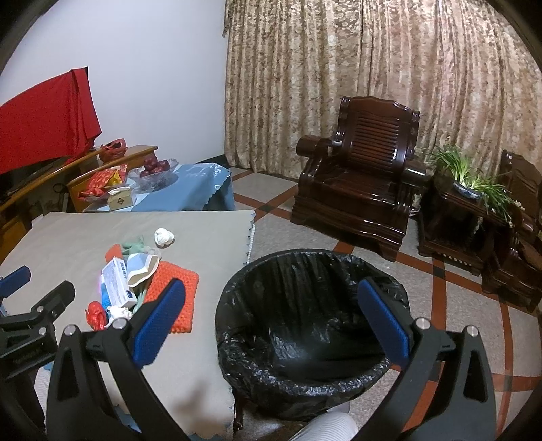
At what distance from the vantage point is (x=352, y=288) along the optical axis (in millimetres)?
430

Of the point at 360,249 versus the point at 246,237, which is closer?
the point at 246,237

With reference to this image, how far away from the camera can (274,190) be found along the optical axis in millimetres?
2055

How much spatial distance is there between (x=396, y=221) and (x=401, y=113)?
3.128ft

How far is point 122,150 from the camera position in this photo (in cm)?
125.8

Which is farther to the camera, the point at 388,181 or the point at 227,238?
the point at 388,181

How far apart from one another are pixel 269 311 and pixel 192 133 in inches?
91.46

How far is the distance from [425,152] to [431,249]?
0.799m

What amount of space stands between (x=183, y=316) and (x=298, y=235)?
1.150 metres

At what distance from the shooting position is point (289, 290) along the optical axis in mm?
457

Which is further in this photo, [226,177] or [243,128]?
[243,128]

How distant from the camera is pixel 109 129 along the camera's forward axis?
51.36 inches

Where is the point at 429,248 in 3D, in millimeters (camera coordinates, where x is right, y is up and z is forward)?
(1111, -183, 1139)

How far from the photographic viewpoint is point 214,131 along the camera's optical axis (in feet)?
7.967

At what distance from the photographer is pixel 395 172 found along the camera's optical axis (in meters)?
1.405

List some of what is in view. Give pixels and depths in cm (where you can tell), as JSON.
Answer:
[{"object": "dark wooden armchair", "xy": [359, 190], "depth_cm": 121.5}, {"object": "potted plant", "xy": [474, 183]}, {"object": "black liner", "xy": [312, 332], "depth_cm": 43.9}]

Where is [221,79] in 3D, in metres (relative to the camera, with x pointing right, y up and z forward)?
(-0.645, 1.827, 2.146)

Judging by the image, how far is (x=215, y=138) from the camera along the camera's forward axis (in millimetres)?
2493
